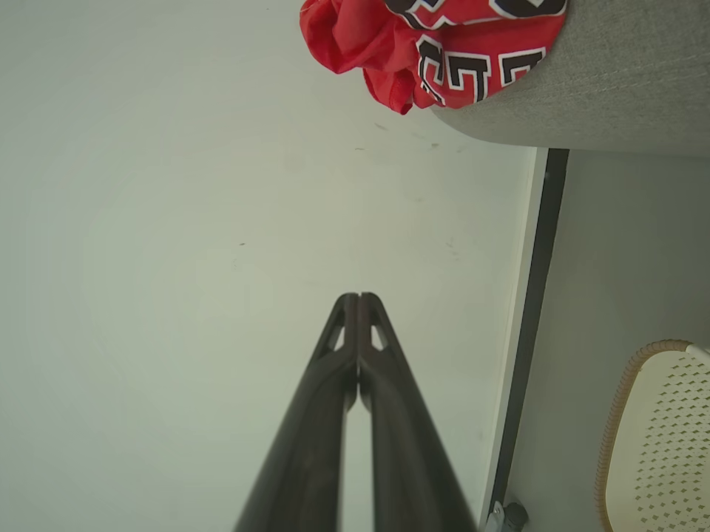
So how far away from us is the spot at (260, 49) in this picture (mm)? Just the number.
535
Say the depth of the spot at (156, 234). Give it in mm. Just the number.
617
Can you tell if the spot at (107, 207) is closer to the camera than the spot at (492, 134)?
no
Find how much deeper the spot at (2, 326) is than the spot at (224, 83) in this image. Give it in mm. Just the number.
95
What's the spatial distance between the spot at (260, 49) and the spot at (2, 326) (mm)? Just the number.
648
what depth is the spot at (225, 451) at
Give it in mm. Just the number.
802
